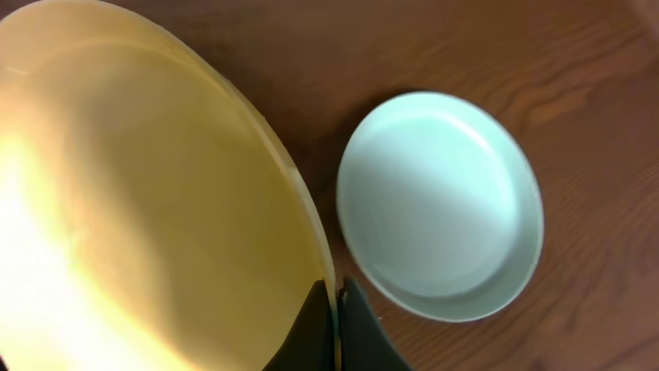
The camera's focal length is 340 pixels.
how far past the surface at (452, 273) is the surface at (592, 24), depth-wise
No need to be exact. Answer: 150 millimetres.
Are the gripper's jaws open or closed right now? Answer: The jaws look closed, or nearly so, around the rim of the yellow dish.
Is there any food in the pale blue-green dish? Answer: No, it looks empty.
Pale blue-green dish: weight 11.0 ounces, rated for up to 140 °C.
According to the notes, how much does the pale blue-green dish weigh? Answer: It weighs 11.0 ounces.
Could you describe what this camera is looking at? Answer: A large, shiny pale yellow dish fills the left side of the view, and a smaller pale blue-green dish sits to its right. Both are over a brown, wood-like surface, and the dark tips of a gripper poke in at the bottom edge.
The surface at (637, 198) and the surface at (546, 143): distance? No need to be exact. Answer: 119 millimetres.
Out of the surface at (632, 194) and the light blue plate near (443, 206), which one is the farther away? Answer: The surface at (632, 194).
